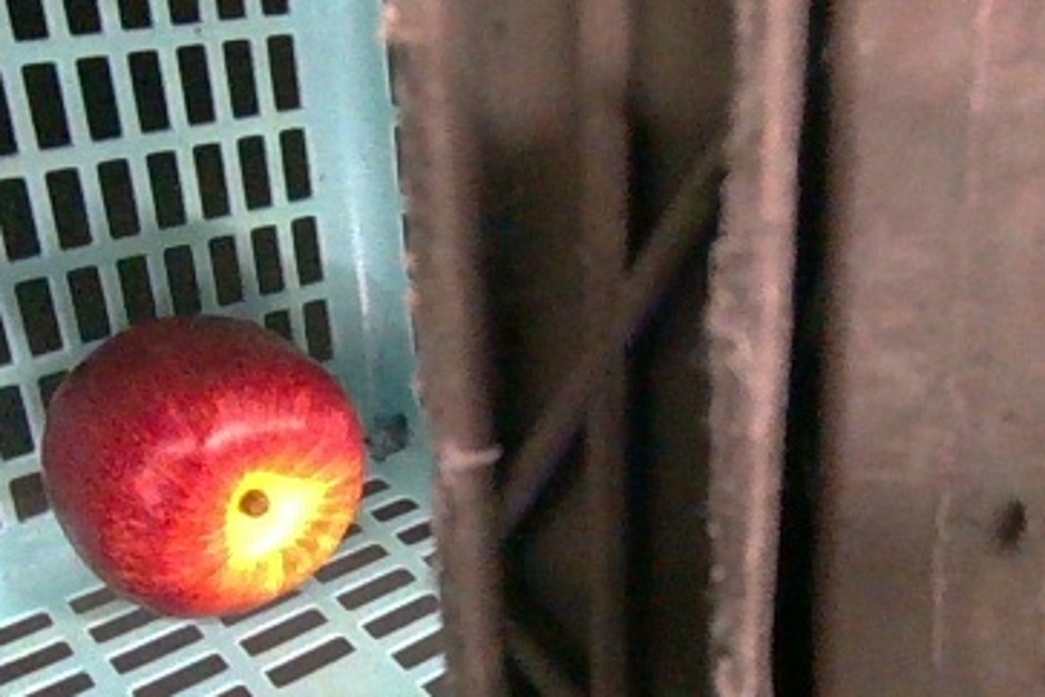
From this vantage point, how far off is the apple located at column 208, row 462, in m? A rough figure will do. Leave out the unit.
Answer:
0.26
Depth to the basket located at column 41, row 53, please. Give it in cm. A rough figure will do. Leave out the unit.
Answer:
27
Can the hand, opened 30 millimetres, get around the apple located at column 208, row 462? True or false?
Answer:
False.
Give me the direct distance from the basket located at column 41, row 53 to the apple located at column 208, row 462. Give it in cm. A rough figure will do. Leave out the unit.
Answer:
11
